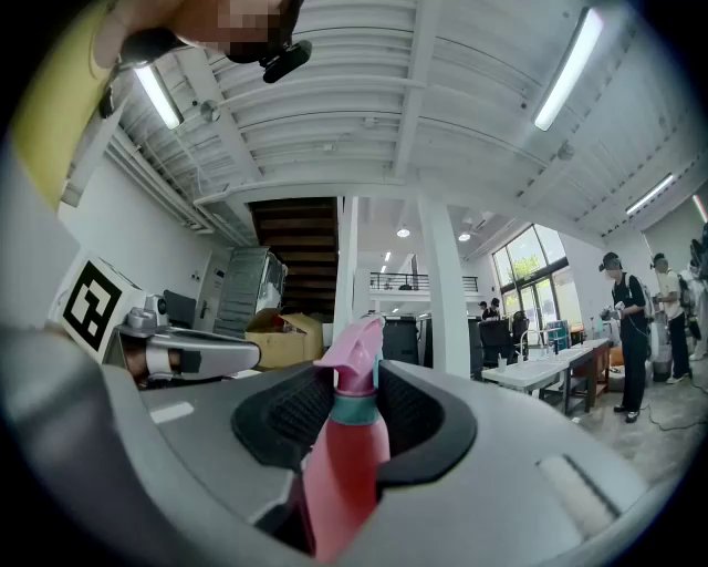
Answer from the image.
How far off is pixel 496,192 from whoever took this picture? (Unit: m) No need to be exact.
1.64 metres
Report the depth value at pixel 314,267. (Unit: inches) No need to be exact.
108 inches
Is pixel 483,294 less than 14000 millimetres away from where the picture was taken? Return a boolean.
true
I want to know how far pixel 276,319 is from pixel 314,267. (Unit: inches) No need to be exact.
55 inches
